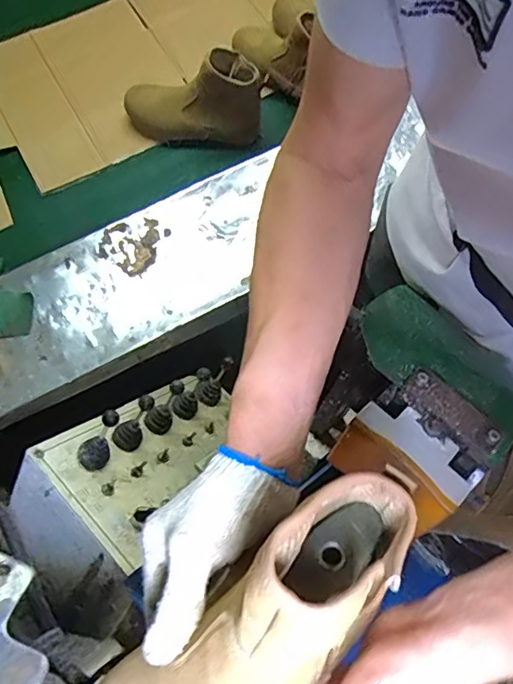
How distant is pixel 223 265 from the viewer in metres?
0.881

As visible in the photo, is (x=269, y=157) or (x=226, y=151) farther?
(x=226, y=151)

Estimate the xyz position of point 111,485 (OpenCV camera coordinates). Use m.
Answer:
(-0.182, 0.180, 0.674)

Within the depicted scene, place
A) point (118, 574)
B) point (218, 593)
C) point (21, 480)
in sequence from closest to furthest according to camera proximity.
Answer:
point (218, 593)
point (118, 574)
point (21, 480)

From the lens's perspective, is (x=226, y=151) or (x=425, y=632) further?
(x=226, y=151)

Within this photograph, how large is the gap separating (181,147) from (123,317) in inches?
15.18

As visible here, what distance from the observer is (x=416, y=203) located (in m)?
0.548

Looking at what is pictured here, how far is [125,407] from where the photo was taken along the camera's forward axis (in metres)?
0.783

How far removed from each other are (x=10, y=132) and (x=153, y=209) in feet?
1.294

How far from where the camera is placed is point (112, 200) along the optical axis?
1.038m

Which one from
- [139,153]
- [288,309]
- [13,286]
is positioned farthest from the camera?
[139,153]

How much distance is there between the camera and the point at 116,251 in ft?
2.929

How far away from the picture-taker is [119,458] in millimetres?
713

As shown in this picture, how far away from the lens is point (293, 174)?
0.413 meters

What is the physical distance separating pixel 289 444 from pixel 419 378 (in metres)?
0.144

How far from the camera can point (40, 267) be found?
88.1 cm

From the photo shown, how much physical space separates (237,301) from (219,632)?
62.1cm

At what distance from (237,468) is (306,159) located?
0.232 metres

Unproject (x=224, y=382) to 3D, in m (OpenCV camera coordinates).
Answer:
(-0.052, 0.067, 0.872)

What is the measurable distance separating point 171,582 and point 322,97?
0.336m

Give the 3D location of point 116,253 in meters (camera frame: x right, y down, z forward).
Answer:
(-0.234, -0.148, 0.893)

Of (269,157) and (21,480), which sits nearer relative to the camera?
(21,480)

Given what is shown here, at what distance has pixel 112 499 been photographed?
662 millimetres
